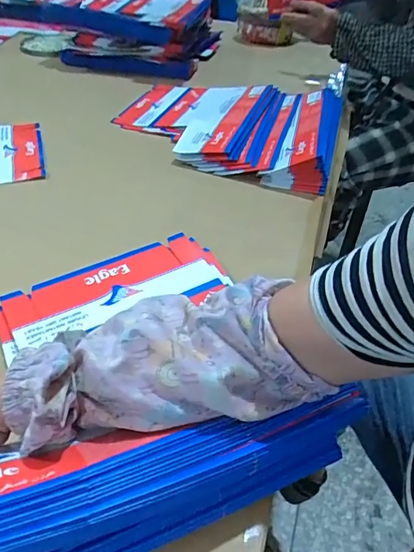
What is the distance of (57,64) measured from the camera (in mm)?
1157

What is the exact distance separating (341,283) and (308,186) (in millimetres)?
472

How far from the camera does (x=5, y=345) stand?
46.2cm

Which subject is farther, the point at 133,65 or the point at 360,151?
the point at 133,65

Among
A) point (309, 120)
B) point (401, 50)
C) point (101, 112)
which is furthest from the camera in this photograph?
point (101, 112)

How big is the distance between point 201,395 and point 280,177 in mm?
503

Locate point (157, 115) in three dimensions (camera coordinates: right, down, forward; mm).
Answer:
(-106, -348, 957)

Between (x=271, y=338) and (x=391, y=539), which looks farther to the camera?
(x=391, y=539)

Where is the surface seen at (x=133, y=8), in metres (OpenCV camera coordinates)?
(-0.181, -0.663, 1.095)

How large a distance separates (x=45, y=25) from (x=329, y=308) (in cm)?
133.0

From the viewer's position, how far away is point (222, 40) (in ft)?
4.530

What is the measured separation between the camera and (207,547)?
13.06 inches

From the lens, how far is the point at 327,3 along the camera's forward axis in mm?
947

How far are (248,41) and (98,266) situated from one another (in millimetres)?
1229

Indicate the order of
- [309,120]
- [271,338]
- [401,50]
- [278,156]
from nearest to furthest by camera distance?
[271,338]
[278,156]
[309,120]
[401,50]

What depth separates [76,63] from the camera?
1.138 metres

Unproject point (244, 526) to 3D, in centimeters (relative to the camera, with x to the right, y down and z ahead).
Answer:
(2.9, 19.3, 34.1)

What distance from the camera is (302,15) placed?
921 mm

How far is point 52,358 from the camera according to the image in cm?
31.8

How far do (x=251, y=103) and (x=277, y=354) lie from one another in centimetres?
75.0

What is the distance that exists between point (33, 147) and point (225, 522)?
2.266 feet

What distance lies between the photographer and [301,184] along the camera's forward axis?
72.8cm

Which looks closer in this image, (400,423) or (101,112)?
(400,423)
